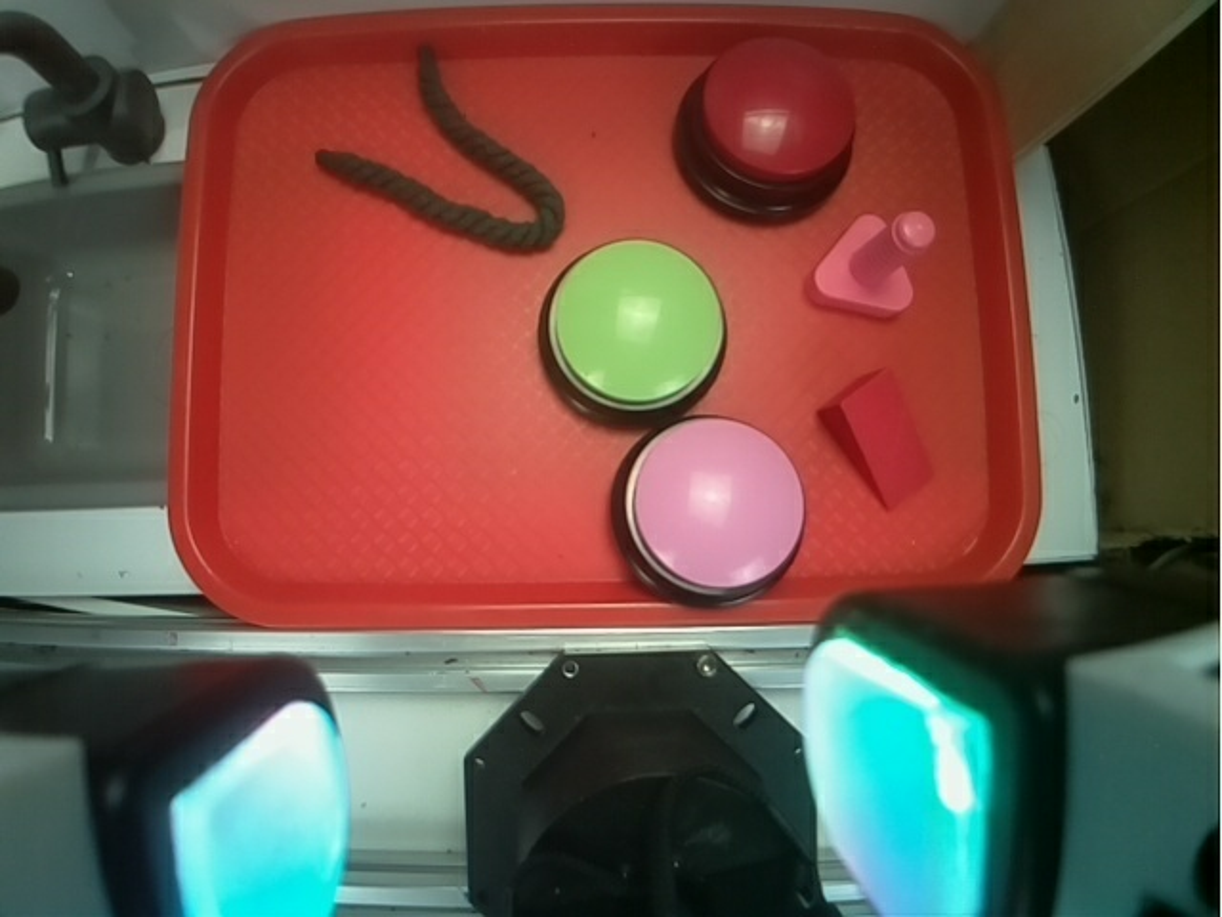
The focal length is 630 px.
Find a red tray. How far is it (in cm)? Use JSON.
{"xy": [382, 442], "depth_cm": 29.8}
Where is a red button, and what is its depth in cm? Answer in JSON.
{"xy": [768, 109], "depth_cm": 27.9}
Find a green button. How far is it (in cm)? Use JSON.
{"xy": [634, 325], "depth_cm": 26.9}
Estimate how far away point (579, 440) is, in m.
0.299
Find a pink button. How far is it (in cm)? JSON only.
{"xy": [718, 503], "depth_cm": 26.4}
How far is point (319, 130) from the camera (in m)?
0.311
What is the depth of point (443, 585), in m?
0.293
